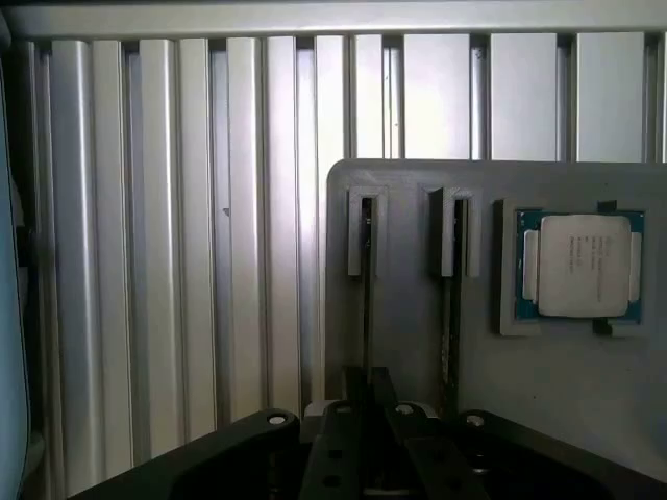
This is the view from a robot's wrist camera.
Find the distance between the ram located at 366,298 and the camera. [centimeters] ~17.2 cm
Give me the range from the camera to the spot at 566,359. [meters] ~0.181 m
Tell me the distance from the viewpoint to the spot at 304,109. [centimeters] ~19.0 cm
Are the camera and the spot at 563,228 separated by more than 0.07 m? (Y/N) Y
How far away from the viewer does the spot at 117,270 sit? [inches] ~7.5 in
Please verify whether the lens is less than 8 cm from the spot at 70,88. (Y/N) N
